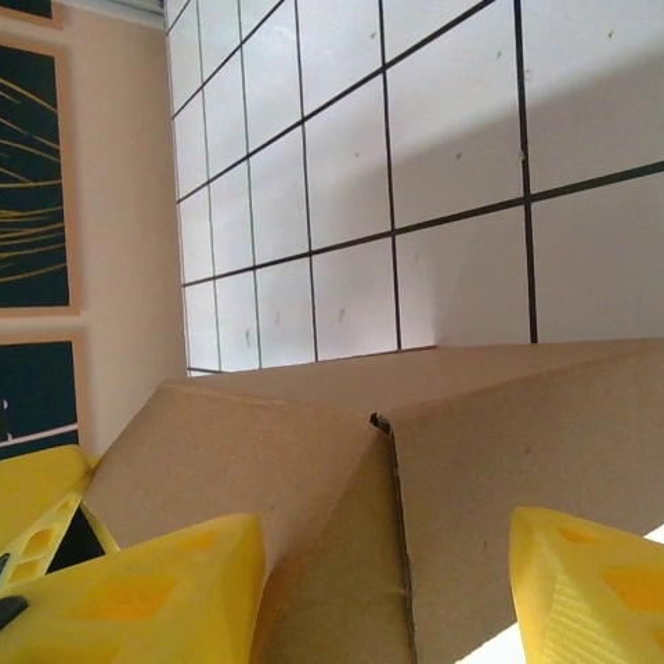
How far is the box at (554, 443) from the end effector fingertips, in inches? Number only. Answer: 2.1
